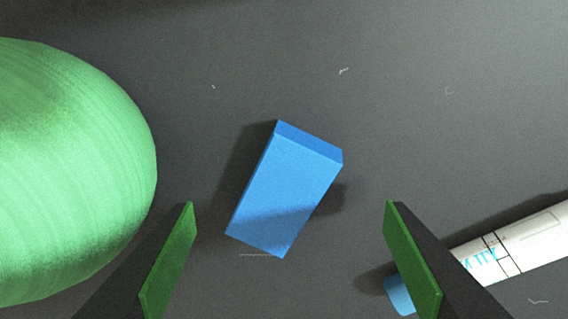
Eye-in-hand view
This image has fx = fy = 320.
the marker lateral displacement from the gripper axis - 0.07 m to the right.
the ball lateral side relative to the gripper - Left.
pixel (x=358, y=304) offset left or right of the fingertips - 0.03 m to the right.
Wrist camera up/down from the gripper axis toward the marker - Down.
